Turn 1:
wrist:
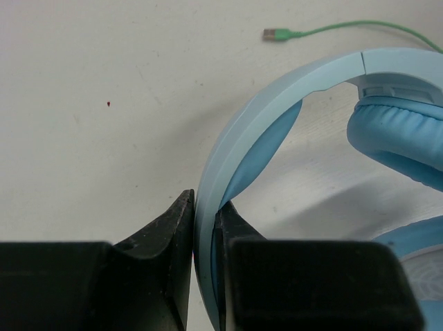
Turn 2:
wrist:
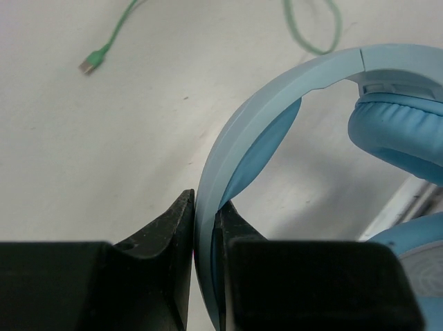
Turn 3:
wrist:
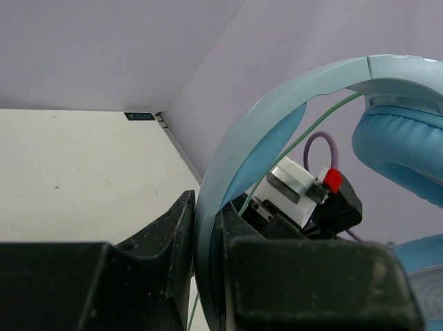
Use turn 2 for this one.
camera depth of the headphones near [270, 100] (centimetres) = 11.0
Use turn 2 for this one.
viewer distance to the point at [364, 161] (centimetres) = 30.3
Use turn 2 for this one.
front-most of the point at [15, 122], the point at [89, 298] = point at [89, 298]
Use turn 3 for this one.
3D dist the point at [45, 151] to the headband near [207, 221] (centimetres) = 60.1
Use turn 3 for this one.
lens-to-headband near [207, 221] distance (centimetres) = 11.2
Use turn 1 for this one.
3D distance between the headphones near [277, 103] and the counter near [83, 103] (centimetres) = 33.1
